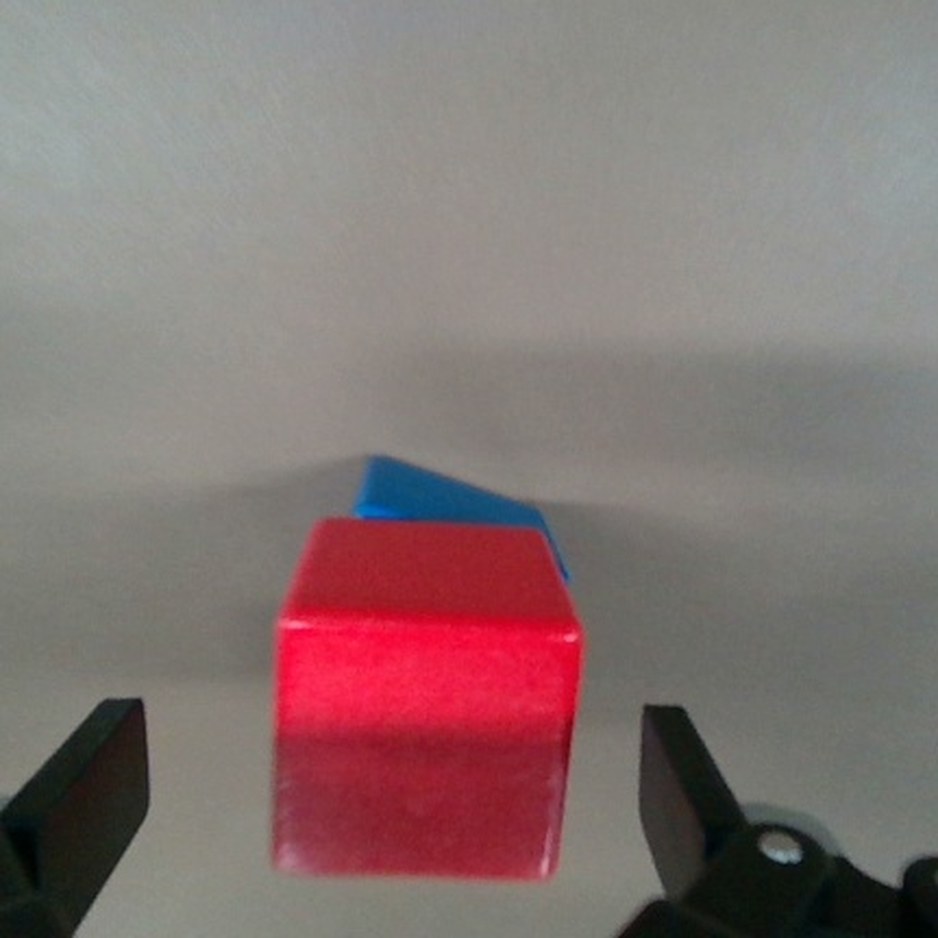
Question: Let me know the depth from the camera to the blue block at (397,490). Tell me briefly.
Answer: The depth is 21.3 centimeters.

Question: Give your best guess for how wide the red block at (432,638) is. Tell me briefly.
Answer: I'd put it at 4.8 centimeters.

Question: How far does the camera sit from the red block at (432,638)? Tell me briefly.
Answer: About 13.4 centimeters.

